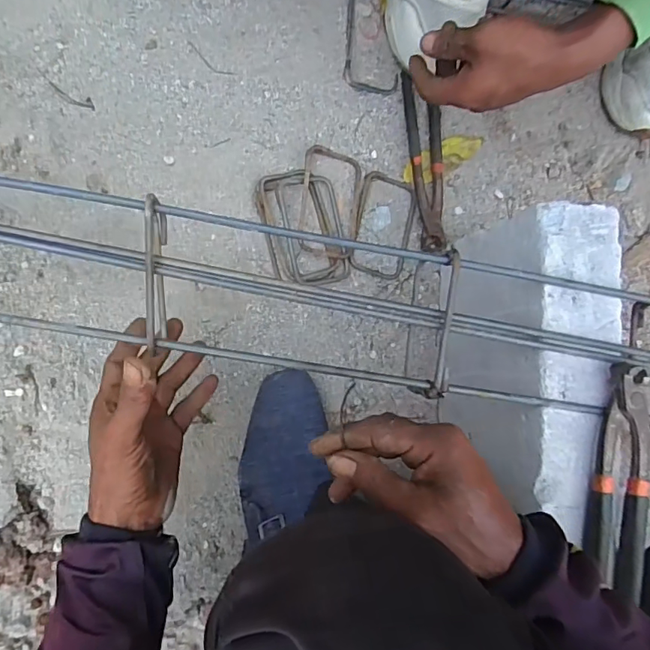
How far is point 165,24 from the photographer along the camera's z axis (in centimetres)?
52.1

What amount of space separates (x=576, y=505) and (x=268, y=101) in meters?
0.498

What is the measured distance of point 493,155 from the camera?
636 millimetres

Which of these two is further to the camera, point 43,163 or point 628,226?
point 628,226

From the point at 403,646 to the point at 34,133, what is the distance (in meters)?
0.556

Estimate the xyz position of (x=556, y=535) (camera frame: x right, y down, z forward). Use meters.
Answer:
(0.140, 0.128, 0.307)

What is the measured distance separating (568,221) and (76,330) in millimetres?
397

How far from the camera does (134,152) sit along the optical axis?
513 millimetres

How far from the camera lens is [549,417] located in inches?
16.16

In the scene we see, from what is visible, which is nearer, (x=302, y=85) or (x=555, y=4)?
(x=302, y=85)

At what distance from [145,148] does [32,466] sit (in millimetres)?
361

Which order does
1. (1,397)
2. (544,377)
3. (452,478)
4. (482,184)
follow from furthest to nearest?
(482,184), (1,397), (544,377), (452,478)

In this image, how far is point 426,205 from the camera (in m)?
0.587

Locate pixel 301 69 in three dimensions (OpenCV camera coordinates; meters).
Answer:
(-0.027, -0.290, 0.555)

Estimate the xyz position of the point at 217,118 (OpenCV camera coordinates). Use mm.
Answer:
(-120, -228, 535)

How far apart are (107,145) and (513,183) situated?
0.491 meters

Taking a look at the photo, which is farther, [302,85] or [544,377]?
[302,85]

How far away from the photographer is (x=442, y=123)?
61.3 cm

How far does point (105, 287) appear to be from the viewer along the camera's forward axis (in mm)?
510

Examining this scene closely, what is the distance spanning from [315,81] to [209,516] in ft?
1.655

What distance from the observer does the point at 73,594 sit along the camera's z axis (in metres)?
0.311

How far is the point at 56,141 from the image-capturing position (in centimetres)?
49.6

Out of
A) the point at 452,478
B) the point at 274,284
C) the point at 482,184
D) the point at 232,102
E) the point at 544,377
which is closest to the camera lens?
the point at 452,478
